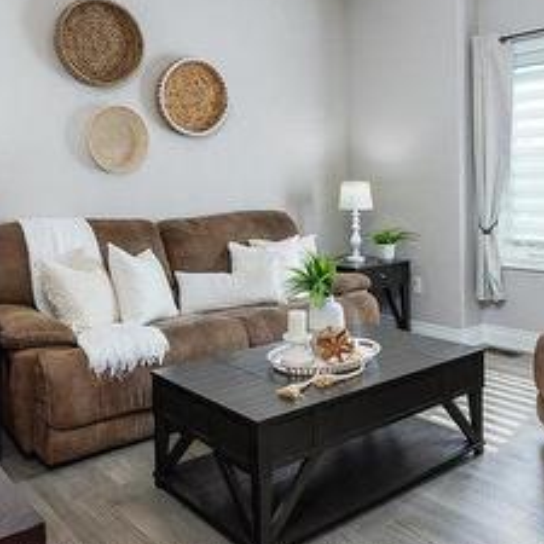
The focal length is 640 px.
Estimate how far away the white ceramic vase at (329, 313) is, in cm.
253.5
